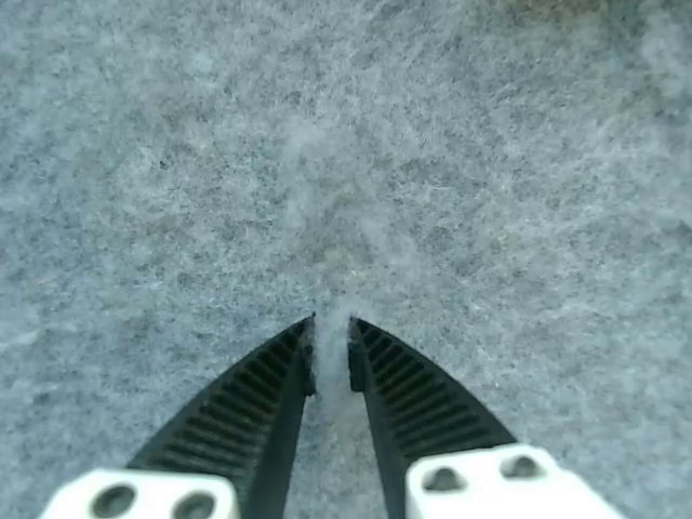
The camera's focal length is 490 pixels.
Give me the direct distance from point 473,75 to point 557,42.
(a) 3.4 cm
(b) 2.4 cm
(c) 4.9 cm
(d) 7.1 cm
b
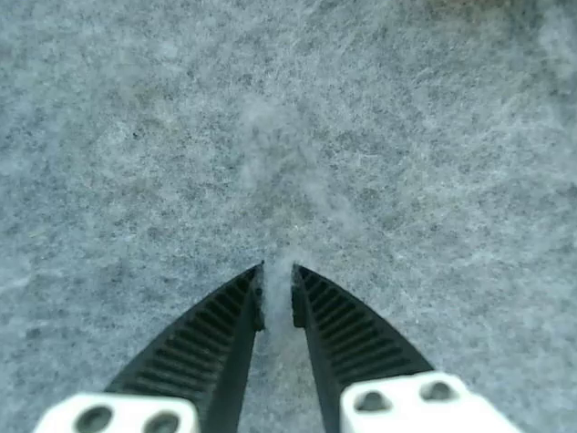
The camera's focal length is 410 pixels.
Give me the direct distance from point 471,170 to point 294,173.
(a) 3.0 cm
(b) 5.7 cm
b
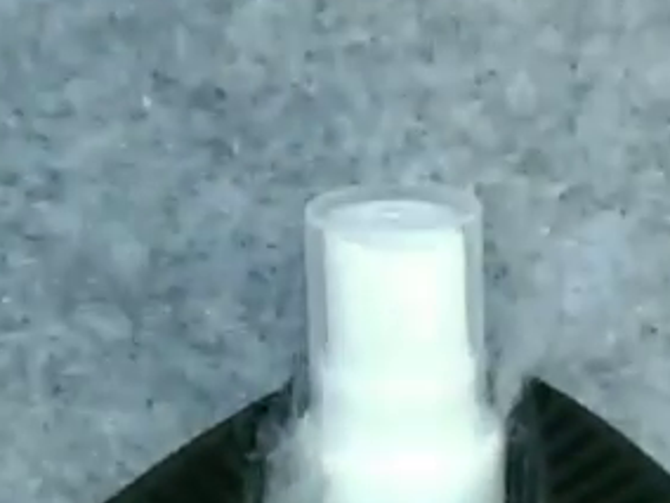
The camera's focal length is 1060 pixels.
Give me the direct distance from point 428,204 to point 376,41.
1.8 cm.
